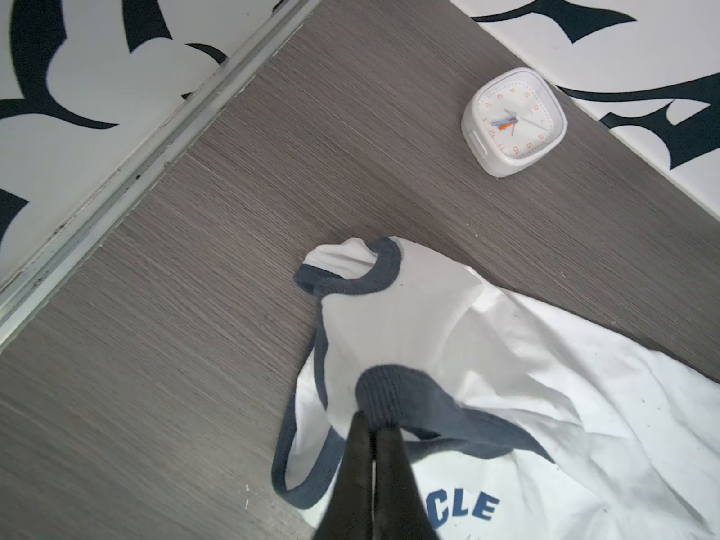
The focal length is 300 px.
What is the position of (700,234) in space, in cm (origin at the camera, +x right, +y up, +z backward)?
(45.0, 4.4, -38.4)

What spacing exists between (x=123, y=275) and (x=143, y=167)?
107mm

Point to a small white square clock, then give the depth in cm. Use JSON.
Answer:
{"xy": [515, 122], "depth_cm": 31.3}

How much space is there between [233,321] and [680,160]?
584mm

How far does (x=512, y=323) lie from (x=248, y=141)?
1.027ft

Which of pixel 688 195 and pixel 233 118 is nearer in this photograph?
pixel 233 118

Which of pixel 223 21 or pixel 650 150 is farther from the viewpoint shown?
pixel 650 150

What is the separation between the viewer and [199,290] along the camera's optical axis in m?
0.274

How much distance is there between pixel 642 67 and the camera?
13.29 inches

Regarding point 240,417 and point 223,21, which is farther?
point 223,21

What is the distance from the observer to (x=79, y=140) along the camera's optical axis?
0.274 meters

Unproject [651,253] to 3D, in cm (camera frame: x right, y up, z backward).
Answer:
(36.3, 2.0, -36.4)

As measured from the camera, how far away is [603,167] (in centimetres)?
37.7

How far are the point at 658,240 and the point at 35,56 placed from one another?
636 mm

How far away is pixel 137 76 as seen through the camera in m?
0.282

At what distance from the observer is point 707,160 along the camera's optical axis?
1.229 feet

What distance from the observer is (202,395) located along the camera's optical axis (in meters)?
0.260

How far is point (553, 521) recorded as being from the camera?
27.9 cm
